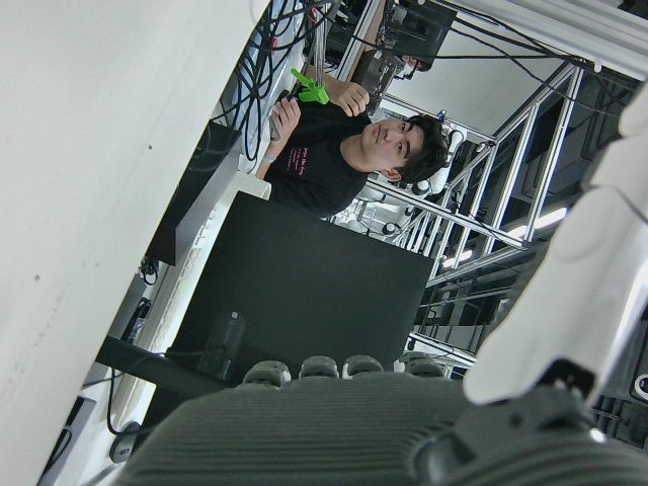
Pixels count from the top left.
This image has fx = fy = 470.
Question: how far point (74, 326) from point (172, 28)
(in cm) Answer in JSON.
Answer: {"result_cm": 26.8}

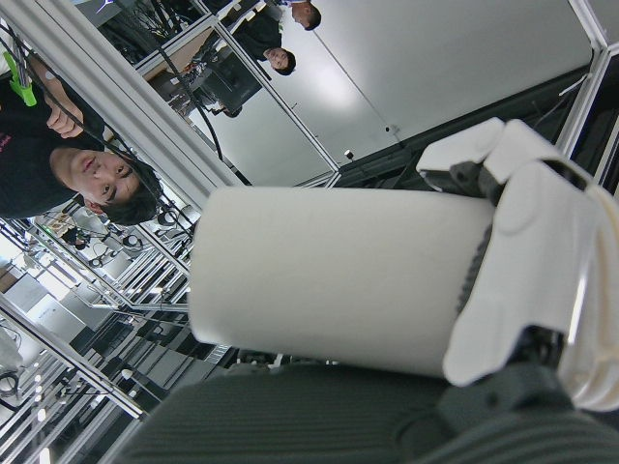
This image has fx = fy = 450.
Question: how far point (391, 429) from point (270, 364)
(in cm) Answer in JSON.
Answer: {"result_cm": 5.2}

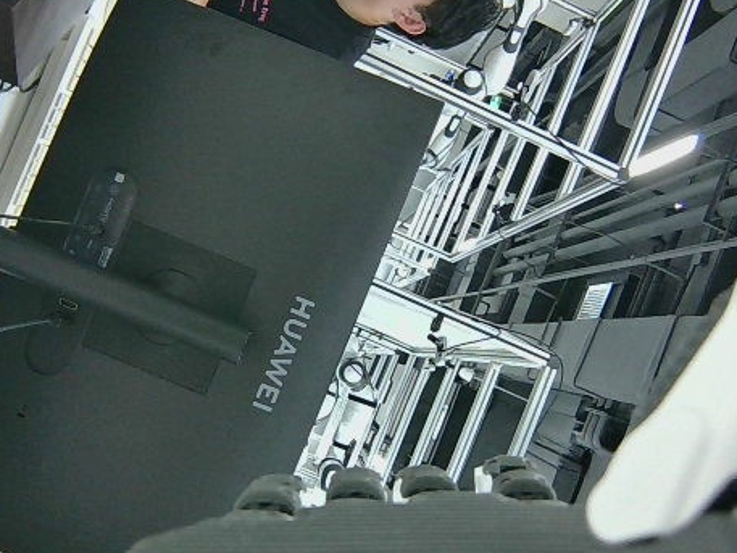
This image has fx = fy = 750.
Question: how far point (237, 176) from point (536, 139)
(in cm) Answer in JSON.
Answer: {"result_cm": 178.3}

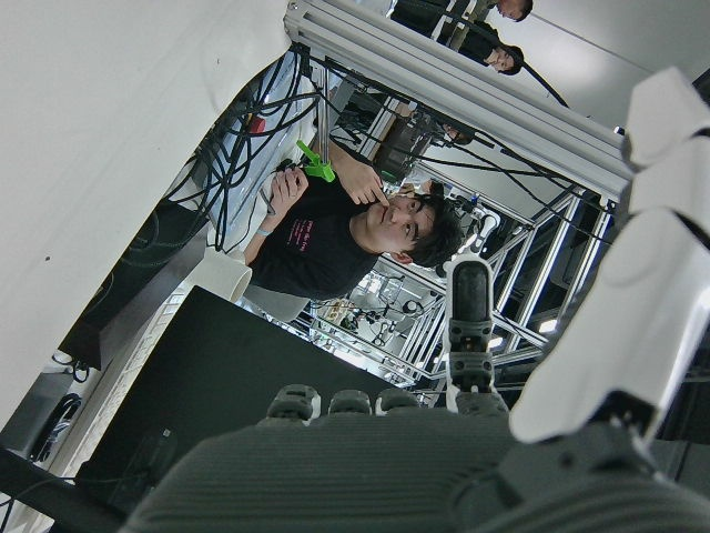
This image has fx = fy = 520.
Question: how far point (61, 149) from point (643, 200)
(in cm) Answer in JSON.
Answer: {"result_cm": 36.9}

